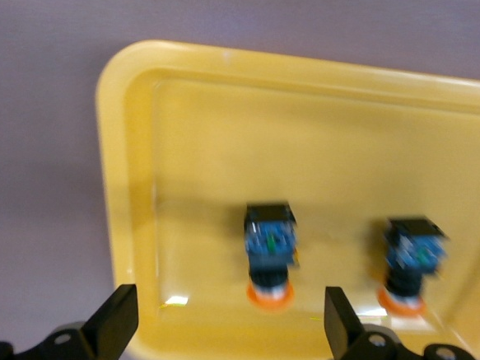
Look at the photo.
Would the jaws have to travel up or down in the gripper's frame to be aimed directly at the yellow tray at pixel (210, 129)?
up
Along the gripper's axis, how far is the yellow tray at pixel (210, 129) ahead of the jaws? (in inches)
2.5 in
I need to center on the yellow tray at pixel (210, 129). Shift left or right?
left
